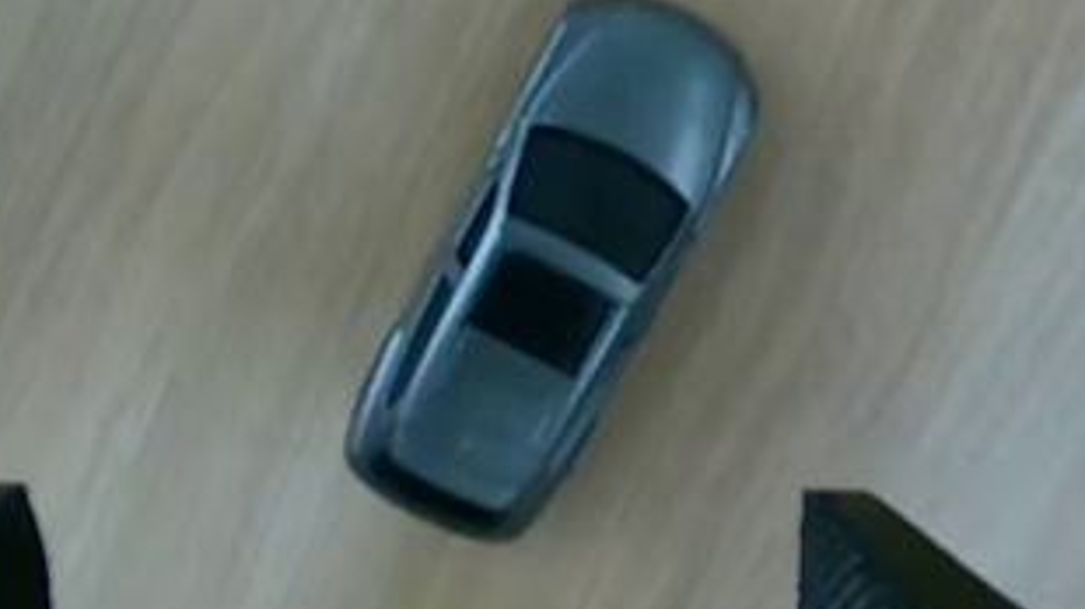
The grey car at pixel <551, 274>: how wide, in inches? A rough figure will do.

1 inch, roughly.

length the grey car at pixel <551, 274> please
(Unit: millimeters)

It measures roughly 67 millimeters.

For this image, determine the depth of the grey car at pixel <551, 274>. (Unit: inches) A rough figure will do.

It's about 6 inches away.

